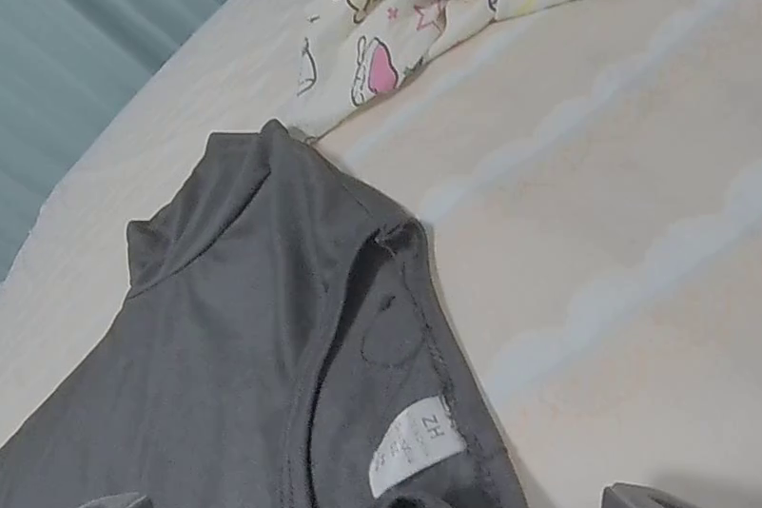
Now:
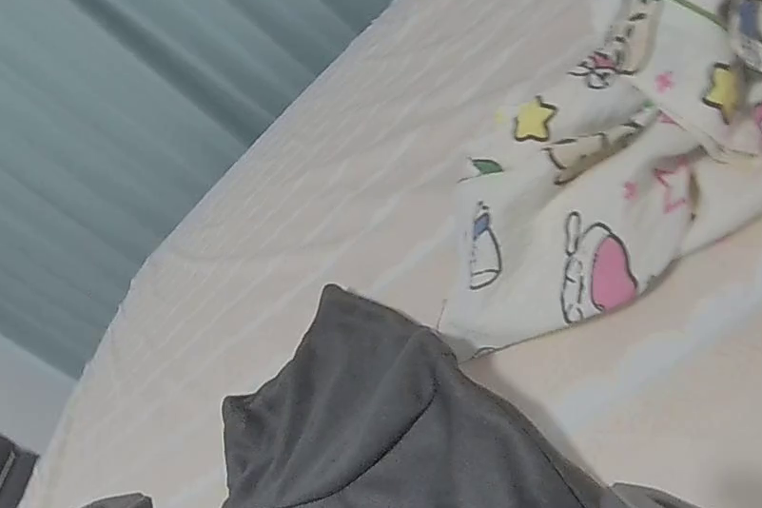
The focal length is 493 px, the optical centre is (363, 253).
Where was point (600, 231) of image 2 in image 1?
[375, 43]
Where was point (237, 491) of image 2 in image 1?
[137, 283]
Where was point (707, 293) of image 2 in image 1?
[441, 74]
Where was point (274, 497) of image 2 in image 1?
[162, 274]
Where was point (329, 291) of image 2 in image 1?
[214, 137]
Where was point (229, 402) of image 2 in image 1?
[132, 226]
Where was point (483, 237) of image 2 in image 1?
[305, 58]
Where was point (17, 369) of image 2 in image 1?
out of view
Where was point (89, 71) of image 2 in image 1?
[3, 2]
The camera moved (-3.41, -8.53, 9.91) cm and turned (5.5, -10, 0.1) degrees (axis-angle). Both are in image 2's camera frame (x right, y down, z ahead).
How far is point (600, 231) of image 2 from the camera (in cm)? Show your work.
Same point in image 1: (375, 43)
Lens distortion: too large to triangulate
Estimated depth ~ 17.2 cm
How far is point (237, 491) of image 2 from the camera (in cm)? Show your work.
Same point in image 1: (137, 283)
Lens distortion: too large to triangulate
Estimated depth ~ 28.0 cm
